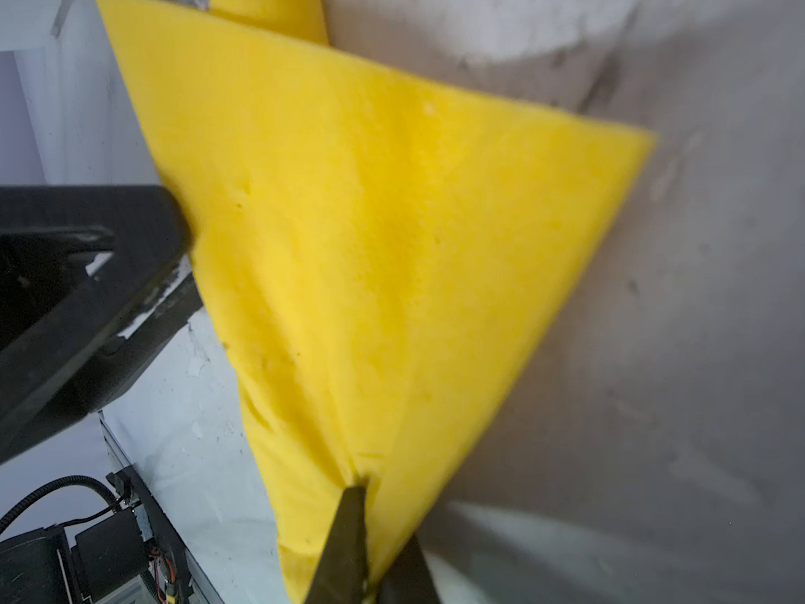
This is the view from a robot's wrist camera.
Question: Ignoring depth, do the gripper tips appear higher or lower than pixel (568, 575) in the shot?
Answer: higher

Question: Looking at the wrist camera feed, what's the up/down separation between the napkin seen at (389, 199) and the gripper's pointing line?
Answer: up: 7.3 centimetres

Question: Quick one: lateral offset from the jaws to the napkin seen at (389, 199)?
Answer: right: 0.5 centimetres

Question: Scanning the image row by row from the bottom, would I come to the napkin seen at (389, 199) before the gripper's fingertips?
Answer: no

